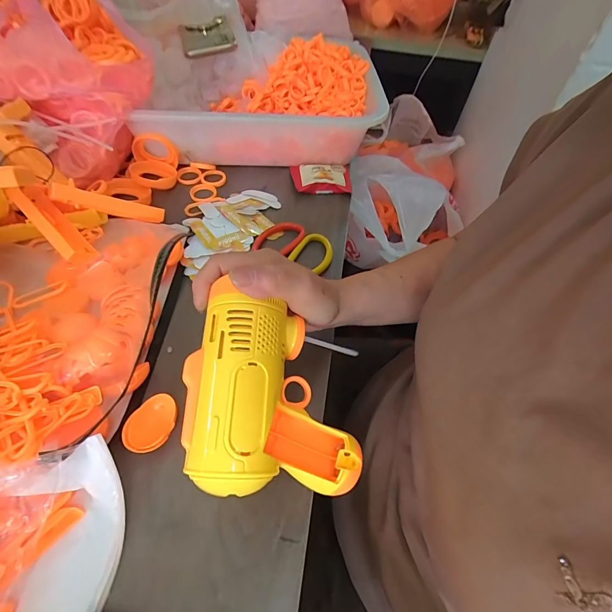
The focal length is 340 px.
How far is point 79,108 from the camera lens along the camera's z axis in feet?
1.309

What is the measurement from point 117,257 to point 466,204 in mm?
749

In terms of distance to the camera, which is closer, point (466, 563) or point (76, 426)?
point (466, 563)

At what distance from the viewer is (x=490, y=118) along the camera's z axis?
0.760 m

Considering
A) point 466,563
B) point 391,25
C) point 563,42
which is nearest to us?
point 466,563

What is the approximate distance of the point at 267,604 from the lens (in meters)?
0.228

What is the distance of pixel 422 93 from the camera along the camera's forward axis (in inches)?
35.07

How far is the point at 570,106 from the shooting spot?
0.237 m

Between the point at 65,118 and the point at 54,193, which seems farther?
the point at 65,118

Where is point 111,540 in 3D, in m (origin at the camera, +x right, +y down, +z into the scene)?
(-0.136, 0.164, 0.240)

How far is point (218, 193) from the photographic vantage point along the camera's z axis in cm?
46.6

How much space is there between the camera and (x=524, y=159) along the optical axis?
0.256 meters

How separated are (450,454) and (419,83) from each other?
96.2 cm

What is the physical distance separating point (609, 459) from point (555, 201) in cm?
13.7

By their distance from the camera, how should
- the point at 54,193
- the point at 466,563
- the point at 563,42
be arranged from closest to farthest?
the point at 466,563
the point at 54,193
the point at 563,42

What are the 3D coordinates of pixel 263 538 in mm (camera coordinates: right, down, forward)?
(-31, 169, 250)

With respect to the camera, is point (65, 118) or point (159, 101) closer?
point (65, 118)

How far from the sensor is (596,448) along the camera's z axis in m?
0.136

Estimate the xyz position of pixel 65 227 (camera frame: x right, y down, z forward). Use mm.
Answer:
(-248, -81, 354)

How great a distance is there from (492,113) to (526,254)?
0.743 meters

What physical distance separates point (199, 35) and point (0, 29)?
242 mm

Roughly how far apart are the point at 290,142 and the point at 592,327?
0.409m

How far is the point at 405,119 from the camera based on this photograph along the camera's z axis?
0.864 metres
